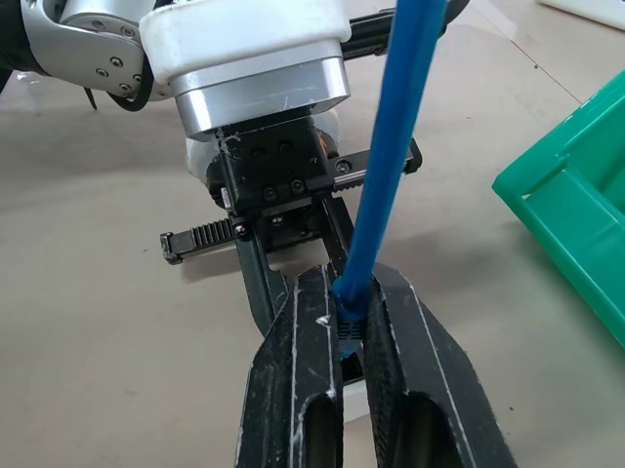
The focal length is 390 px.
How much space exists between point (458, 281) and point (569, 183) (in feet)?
0.195

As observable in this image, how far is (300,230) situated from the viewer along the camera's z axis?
15.3cm

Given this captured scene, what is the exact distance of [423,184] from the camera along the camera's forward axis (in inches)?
7.97

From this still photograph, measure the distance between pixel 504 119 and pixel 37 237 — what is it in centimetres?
27.0

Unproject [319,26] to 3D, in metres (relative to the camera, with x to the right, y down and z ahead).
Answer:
(0.003, -0.054, 0.099)

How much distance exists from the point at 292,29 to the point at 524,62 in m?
0.255

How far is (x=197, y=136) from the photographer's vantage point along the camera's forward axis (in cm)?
11.3

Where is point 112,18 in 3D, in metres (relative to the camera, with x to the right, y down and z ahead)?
(-0.087, -0.097, 0.169)

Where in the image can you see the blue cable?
(392,167)

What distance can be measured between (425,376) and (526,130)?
224 millimetres

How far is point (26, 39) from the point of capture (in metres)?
0.178

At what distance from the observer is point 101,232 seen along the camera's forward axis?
183 mm

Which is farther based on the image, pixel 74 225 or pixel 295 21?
pixel 74 225

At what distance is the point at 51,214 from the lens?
19.1cm

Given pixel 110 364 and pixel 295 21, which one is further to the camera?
pixel 110 364

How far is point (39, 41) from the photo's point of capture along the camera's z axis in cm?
17.8

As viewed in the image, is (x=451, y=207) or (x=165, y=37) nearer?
(x=165, y=37)

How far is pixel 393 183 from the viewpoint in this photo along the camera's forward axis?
6.3 centimetres
